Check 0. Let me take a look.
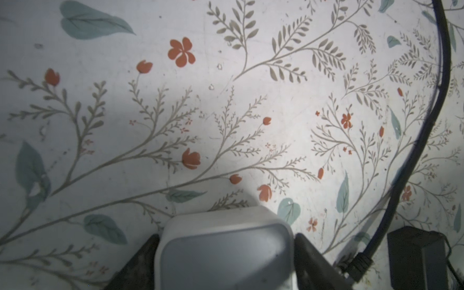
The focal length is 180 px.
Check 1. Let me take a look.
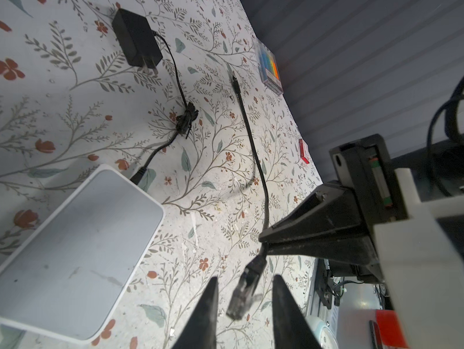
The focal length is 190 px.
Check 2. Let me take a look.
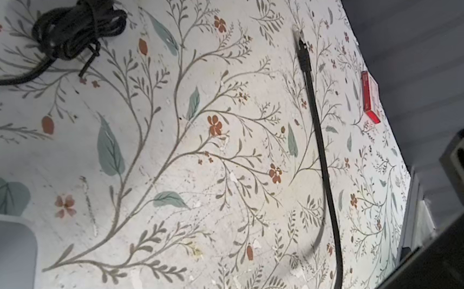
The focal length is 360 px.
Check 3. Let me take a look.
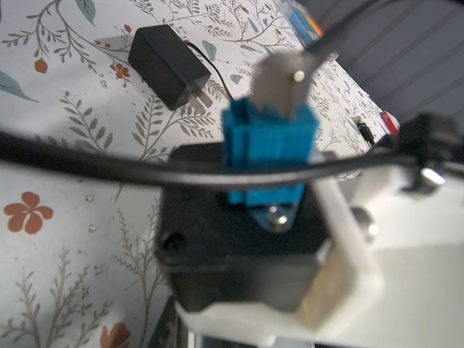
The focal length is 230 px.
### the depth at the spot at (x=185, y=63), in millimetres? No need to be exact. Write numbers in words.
one hundred sixty-two millimetres

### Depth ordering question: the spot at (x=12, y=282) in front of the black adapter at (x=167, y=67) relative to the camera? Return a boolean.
true

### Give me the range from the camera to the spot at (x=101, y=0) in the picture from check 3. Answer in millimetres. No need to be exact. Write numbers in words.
one hundred seventy-seven millimetres

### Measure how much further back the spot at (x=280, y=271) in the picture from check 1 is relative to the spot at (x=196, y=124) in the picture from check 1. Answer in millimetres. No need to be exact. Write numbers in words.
forty-eight millimetres

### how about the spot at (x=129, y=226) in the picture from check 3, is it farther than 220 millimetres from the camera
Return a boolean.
false

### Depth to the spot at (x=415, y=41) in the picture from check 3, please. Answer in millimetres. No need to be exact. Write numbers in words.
five hundred twenty-four millimetres

